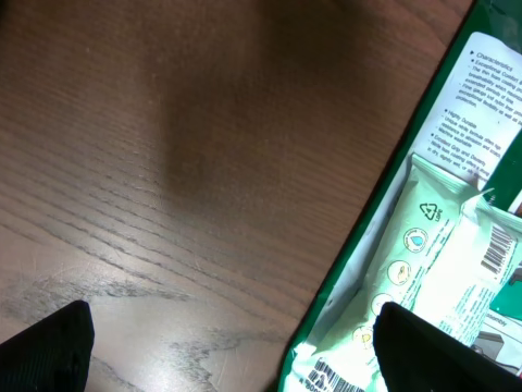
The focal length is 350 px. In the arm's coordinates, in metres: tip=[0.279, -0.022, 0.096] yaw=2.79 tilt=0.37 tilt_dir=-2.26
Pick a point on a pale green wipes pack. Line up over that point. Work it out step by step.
Pale green wipes pack: pixel (454, 243)
Spot straight below the gripper: (204, 236)
Gap right in the picture ≈ 0.129 m
Gap up in the picture ≈ 0.000 m
Picture right, in the arm's axes = (cos(yaw), sin(yaw)) = (cos(2.79), sin(2.79)) = (-0.939, 0.344)
Picture up, in the arm's axes = (-sin(yaw), cos(yaw)) = (-0.344, -0.939)
Move = gap right × picture right + gap up × picture up = 0.129 × (-0.939, 0.344) + 0.000 × (-0.344, -0.939) = (-0.121, 0.044) m
Target = tip + move = (0.279, -0.022) + (-0.121, 0.044) = (0.158, 0.022) m
Distance to move = √((-0.121)² + 0.044²) = 0.129 m
Lined up before moving (within 0.02 m)? 0.129 ≥ 0.02, so no
